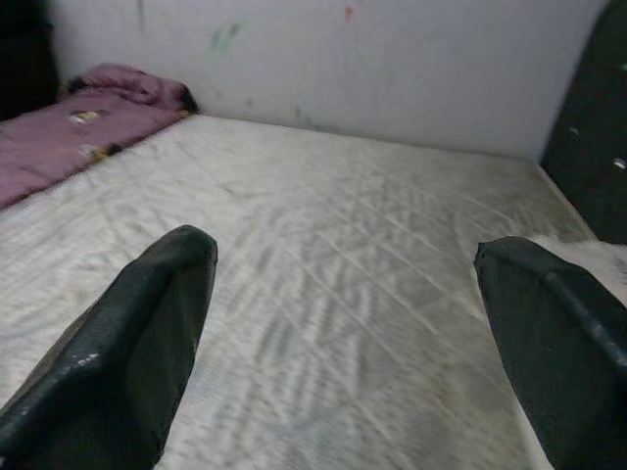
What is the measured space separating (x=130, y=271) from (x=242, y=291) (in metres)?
0.606

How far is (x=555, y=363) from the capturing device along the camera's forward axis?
7.1cm

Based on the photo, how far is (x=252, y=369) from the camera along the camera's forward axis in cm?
53.5

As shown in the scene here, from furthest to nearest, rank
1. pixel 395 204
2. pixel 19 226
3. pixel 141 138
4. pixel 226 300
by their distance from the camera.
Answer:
pixel 141 138 → pixel 395 204 → pixel 19 226 → pixel 226 300

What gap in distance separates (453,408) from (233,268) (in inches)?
16.26

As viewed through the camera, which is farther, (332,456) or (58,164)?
(58,164)

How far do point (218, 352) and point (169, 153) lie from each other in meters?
0.762

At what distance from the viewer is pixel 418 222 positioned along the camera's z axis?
90.4 cm

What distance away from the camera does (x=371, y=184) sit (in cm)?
105.8

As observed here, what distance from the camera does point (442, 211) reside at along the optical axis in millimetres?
958

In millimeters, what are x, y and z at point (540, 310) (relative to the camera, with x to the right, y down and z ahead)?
(43, 15, 75)

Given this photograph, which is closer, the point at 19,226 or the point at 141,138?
the point at 19,226

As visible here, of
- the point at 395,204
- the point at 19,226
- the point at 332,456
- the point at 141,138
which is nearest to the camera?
the point at 332,456

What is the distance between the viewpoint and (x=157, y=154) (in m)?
1.131

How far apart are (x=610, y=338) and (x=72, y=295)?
719mm

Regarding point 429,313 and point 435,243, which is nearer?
point 429,313

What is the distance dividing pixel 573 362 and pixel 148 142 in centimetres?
129.2

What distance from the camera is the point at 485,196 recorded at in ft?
3.440

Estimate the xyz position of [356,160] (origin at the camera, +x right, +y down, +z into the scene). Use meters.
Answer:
(0.129, -0.215, 1.200)

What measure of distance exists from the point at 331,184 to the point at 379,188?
12.6 cm

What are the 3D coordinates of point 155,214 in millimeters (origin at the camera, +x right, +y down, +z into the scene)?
(-338, -35, 854)

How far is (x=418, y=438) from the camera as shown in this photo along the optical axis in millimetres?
473

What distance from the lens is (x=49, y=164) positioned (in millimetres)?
977
